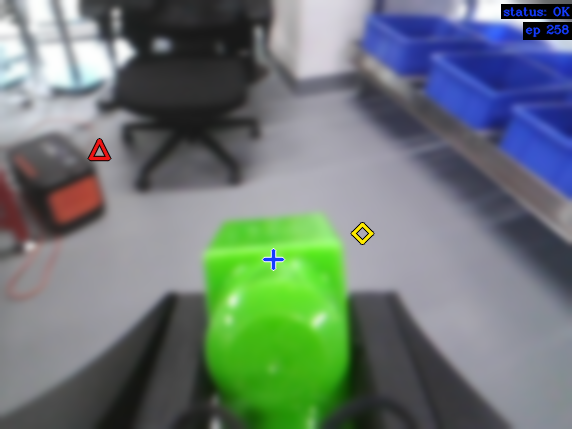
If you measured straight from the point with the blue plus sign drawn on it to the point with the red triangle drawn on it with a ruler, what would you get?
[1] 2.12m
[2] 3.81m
[1]

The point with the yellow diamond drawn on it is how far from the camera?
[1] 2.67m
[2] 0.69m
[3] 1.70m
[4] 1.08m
[3]

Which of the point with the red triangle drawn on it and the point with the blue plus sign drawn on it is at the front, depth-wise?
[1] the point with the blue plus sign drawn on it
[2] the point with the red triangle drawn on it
[1]

